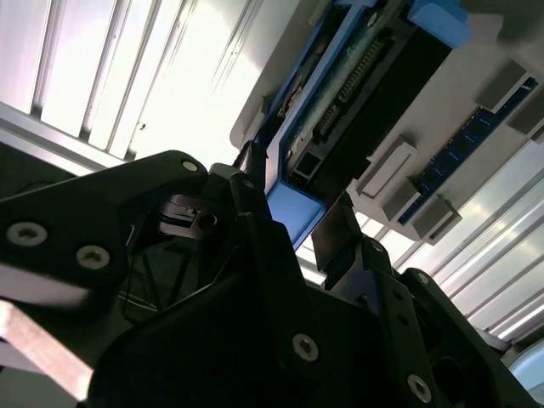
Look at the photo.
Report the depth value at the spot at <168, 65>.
252mm.
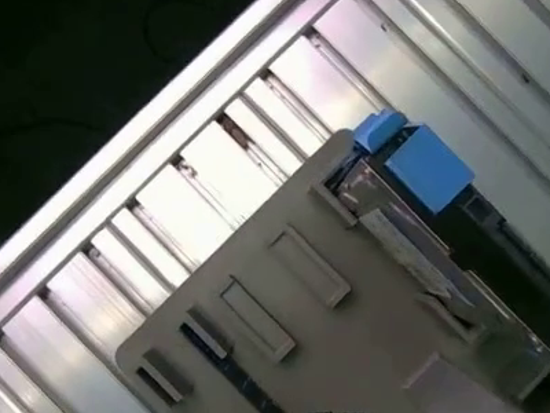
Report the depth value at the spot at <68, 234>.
354mm.
